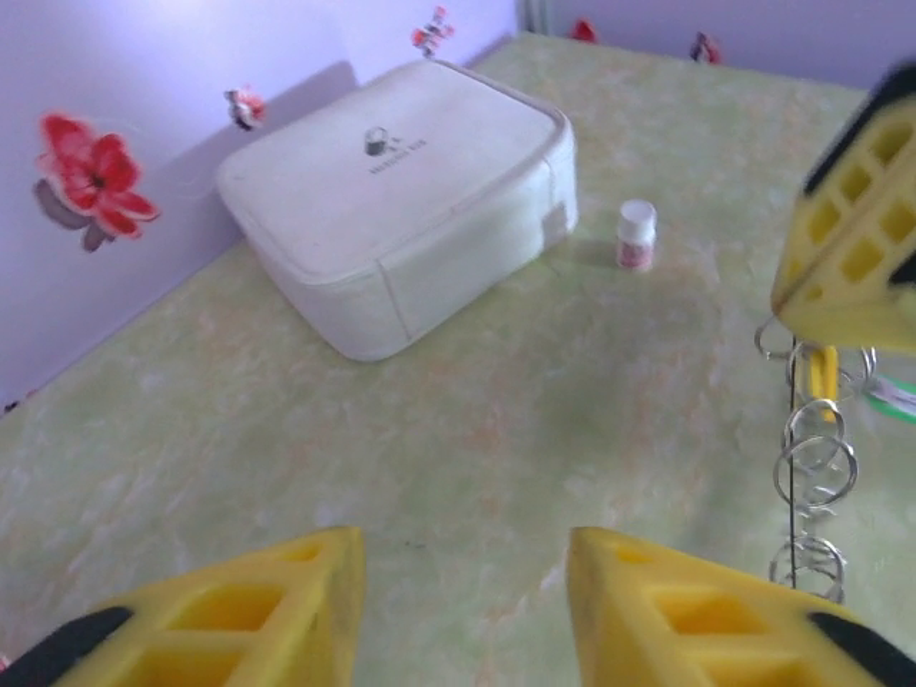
How long would the small white bottle be if I held it up to a ruler? A rough figure will do. Answer in a sentence.

The longest visible dimension of the small white bottle is 6 cm.

How wide should I open the fingers to get around the small white bottle? A rough figure will do. Answer in a sentence.

The physical width of the small white bottle comes out to 3 cm.

How much distance separates the camera from the small white bottle? A rough figure will do. Answer in a sentence.

The estimated depth of the small white bottle from the camera is 42 cm.

Work out how far the white box is from the camera's viewpoint. A rough figure will do. Answer in a sentence.

The camera is separated from the white box by 42 cm.

